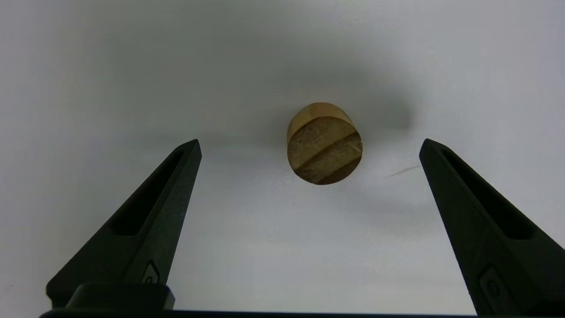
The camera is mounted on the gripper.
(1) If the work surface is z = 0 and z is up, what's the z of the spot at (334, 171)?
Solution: 0.022 metres
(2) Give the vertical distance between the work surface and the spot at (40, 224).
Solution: 0.000 metres
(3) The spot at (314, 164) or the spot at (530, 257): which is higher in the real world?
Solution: the spot at (530, 257)
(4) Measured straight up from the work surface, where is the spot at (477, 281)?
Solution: 0.075 metres
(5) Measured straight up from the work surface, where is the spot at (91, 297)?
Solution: 0.094 metres
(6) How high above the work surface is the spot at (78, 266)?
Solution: 0.085 metres
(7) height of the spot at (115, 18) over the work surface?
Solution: 0.000 metres
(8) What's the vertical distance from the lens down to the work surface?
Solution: 0.132 metres
